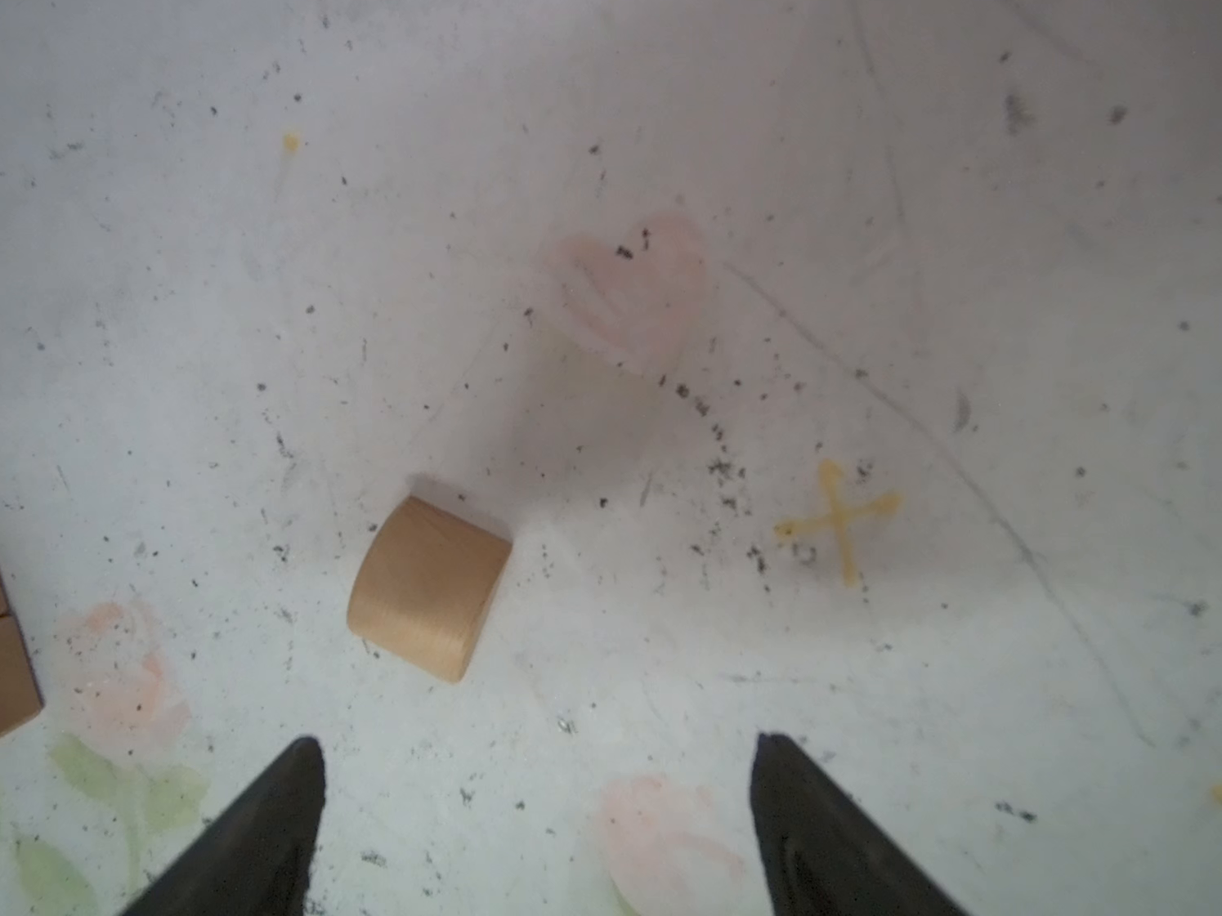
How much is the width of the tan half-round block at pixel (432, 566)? Best guess: 3.0 centimetres.
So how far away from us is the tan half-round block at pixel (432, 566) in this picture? It's roughly 12.4 centimetres from the lens.
